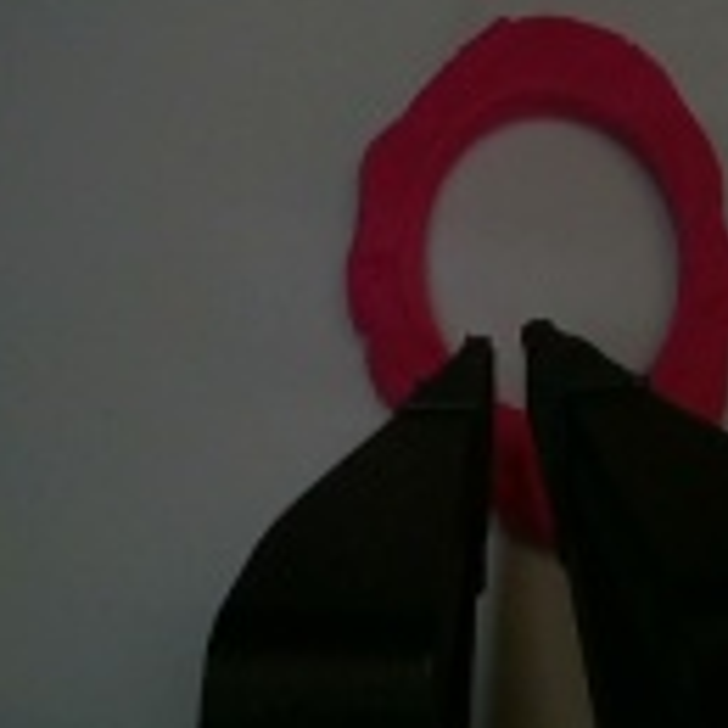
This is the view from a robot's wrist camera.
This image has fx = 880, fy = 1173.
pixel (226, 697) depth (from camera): 7.5 centimetres
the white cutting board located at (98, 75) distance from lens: 20.2 centimetres
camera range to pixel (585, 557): 11.8 centimetres
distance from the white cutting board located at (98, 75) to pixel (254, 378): 6.9 centimetres
